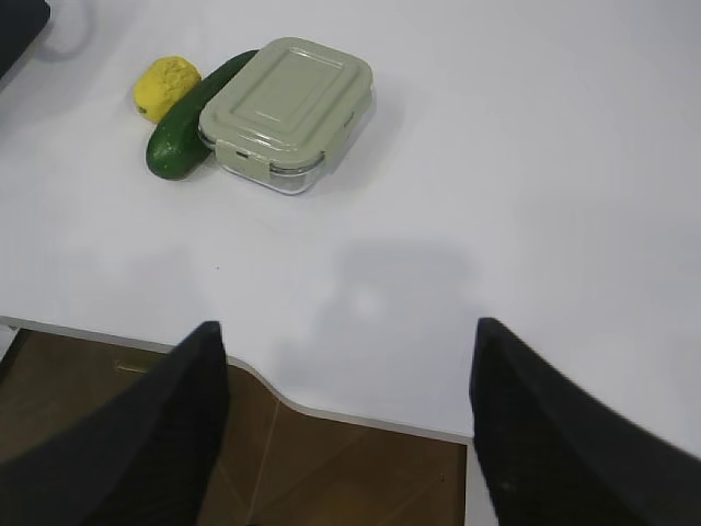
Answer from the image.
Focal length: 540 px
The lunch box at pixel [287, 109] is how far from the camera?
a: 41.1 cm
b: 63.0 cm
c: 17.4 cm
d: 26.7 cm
a
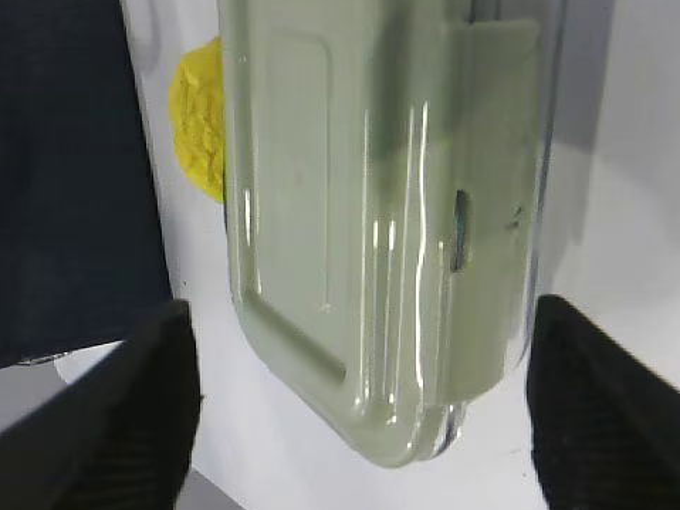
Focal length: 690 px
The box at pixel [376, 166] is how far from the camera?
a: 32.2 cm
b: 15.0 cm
b
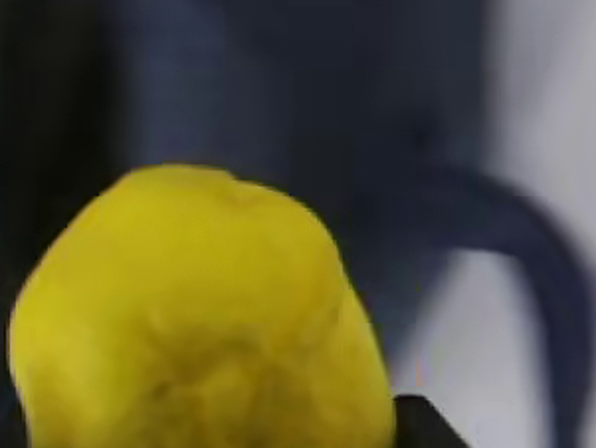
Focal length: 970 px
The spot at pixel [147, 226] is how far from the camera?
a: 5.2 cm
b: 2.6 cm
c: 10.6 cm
c
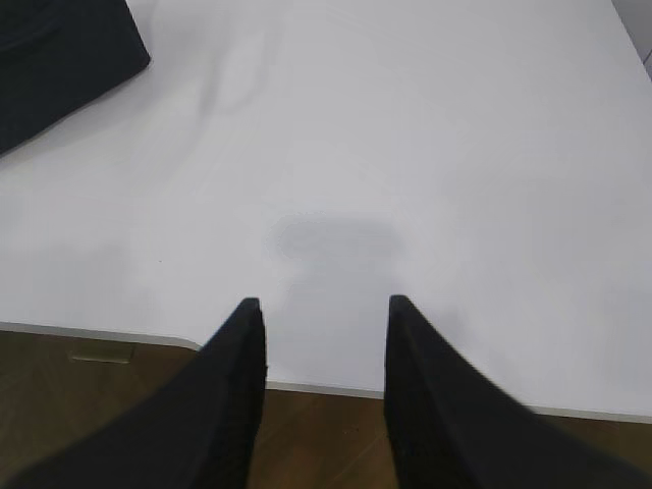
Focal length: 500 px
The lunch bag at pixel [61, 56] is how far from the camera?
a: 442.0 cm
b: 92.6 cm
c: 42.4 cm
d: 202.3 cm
c
